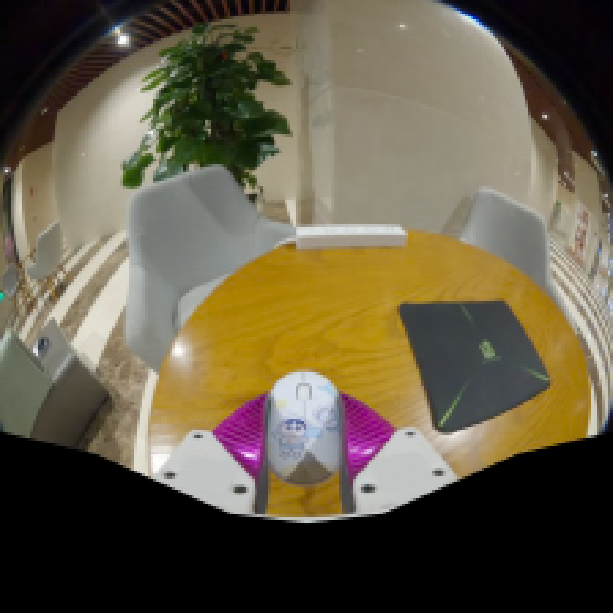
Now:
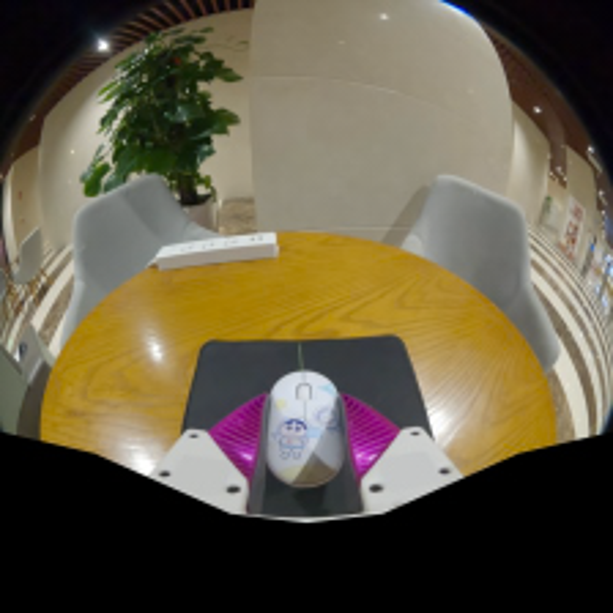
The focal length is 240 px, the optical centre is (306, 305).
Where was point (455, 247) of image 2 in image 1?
[494, 251]
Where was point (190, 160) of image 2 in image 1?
[250, 157]
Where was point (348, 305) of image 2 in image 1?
[470, 282]
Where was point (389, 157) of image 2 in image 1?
[442, 171]
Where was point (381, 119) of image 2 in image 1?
[437, 137]
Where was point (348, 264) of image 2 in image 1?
[454, 255]
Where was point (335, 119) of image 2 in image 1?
[403, 134]
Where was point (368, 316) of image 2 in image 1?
[483, 289]
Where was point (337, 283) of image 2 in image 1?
[456, 268]
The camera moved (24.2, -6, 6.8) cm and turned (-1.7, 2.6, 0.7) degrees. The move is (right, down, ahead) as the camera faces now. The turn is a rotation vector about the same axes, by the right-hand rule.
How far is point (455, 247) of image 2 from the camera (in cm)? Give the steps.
Same point in image 1: (494, 251)
Lens distortion: too large to triangulate
Depth by eye ≈ 80.2 cm
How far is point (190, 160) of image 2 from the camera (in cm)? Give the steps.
Same point in image 1: (250, 157)
Lens distortion: too large to triangulate
Depth by eye ≈ 92.7 cm
